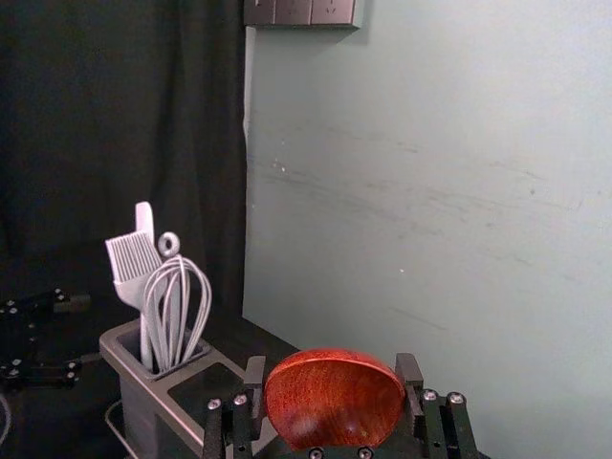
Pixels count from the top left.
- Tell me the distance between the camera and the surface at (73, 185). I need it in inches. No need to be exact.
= 29
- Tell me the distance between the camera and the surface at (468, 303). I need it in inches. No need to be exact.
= 27
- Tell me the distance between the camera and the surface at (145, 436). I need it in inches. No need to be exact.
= 12
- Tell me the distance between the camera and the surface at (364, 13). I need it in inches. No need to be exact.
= 27
